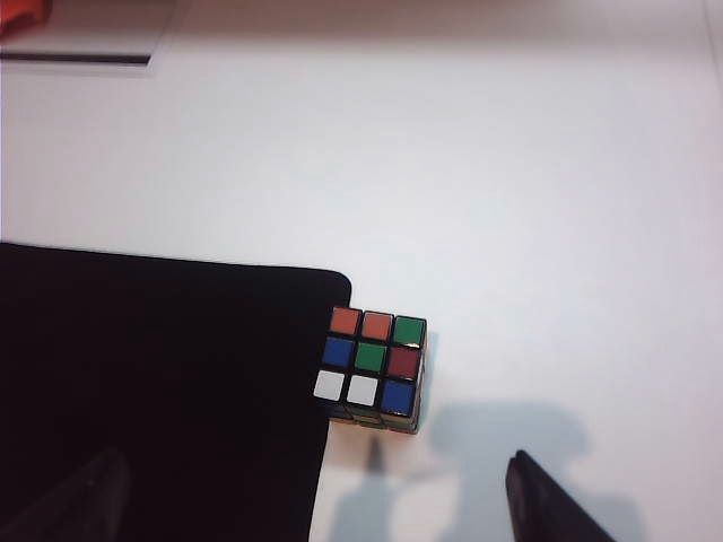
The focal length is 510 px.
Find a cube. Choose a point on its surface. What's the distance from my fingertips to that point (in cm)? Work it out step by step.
Where the fingertips would meet: pixel (319, 469), depth ≈ 9.6 cm
Cube: pixel (369, 377), depth ≈ 28.4 cm
Forward = object depth - fingertip depth = 28.4 - 9.6 = 18.8 cm
Right of the fingertips ≈ 1.0 cm
Down from the fingertips ≈ 2.3 cm
Total distance = sqrt(forward^2 + right^2 + down^2) = sqrt(18.8^2 + 1.0^2 + 2.3^2) = 19.0 cm
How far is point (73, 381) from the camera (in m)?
0.364
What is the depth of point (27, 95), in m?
0.512
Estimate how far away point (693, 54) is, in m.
0.439
